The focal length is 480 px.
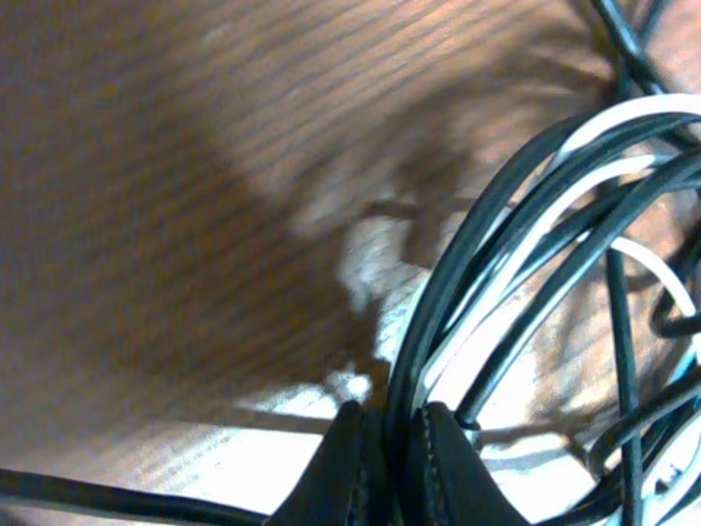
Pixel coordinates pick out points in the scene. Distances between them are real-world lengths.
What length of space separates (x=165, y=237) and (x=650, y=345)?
13.2 centimetres

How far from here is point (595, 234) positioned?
0.09m

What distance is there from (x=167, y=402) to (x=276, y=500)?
36 mm

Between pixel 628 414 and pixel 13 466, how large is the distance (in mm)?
138

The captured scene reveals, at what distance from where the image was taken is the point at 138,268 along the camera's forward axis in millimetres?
96

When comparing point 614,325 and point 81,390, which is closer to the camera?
point 81,390

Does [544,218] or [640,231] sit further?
[640,231]

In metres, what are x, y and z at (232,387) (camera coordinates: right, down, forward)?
(-0.025, 0.027, 0.106)

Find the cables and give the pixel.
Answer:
[611, 278]

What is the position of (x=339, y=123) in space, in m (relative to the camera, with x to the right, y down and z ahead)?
(-0.002, -0.029, 0.100)

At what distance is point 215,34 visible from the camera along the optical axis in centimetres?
9.1

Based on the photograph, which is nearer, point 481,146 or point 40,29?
point 40,29

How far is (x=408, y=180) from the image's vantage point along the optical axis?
106mm

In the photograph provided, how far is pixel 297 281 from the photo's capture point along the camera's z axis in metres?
0.10

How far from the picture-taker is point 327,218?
4.06 inches

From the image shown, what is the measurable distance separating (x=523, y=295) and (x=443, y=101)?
0.161 feet

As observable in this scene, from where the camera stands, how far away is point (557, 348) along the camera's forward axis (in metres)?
0.12

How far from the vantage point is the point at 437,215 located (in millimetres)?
109
